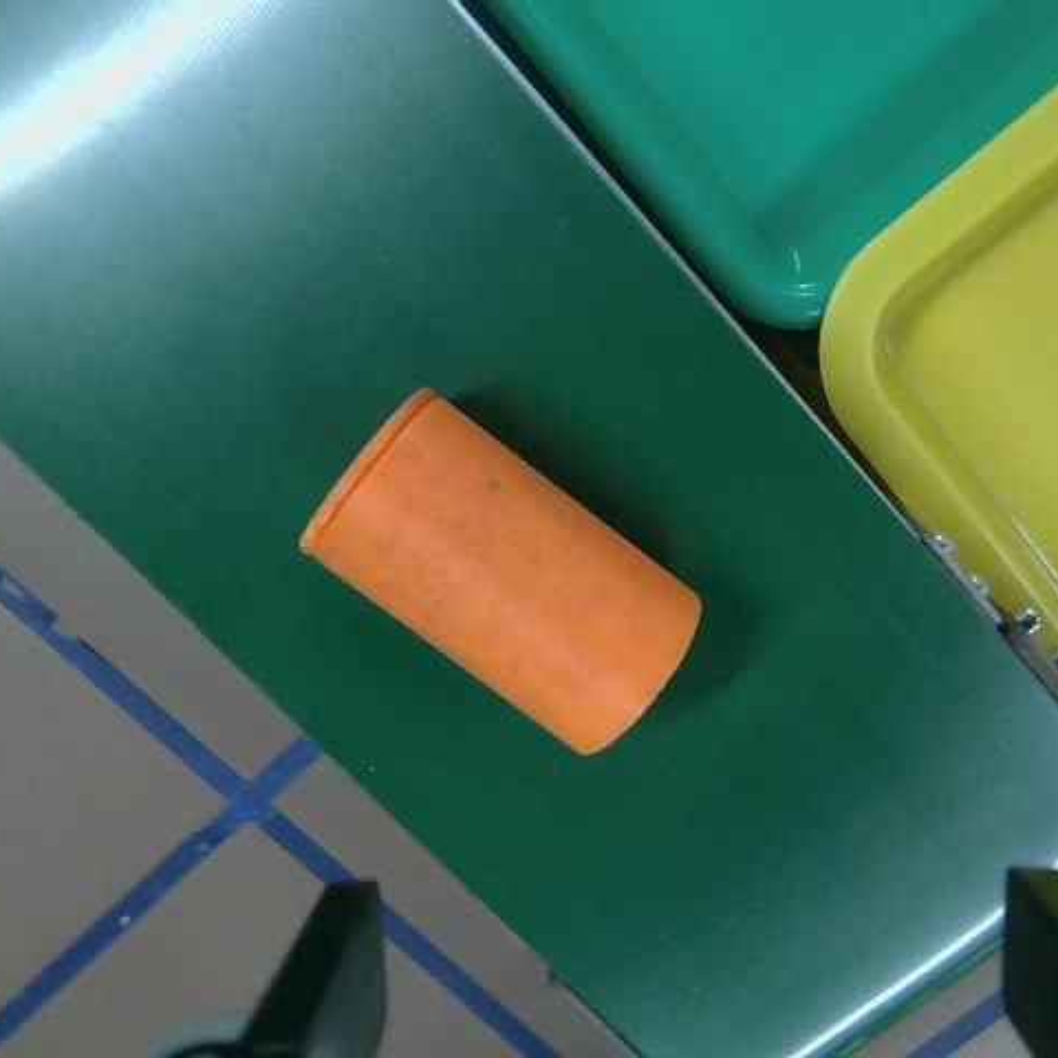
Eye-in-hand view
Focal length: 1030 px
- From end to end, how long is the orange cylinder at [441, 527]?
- 3.2 inches
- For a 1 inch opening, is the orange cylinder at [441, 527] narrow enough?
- no
